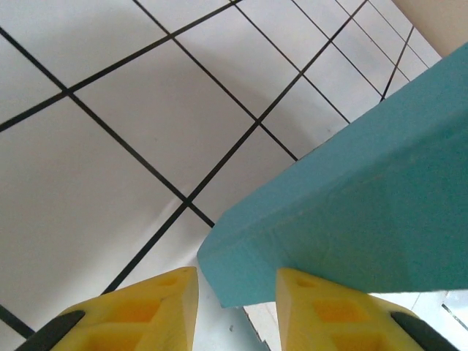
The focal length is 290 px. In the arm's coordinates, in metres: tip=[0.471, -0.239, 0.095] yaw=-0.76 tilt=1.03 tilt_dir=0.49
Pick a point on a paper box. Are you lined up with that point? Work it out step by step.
Paper box: at (351, 219)
Spot straight below the gripper: (166, 301)
Error right in the picture ≈ 0.007 m
Error up in the picture ≈ 0.008 m
Picture right, in the arm's axes = (cos(yaw), sin(yaw)) = (cos(-0.76), sin(-0.76)) = (0.725, -0.689)
Picture up, in the arm's axes = (-sin(yaw), cos(yaw)) = (0.689, 0.725)
Move = error right × picture right + error up × picture up = 0.007 × (0.725, -0.689) + 0.008 × (0.689, 0.725) = (0.011, 0.001) m
Goal = tip + move = (0.471, -0.239) + (0.011, 0.001) = (0.482, -0.238) m
Distance to move = √(0.011² + 0.001²) = 0.011 m
Lined up (within 0.02 m)? 0.011 < 0.02, so yes
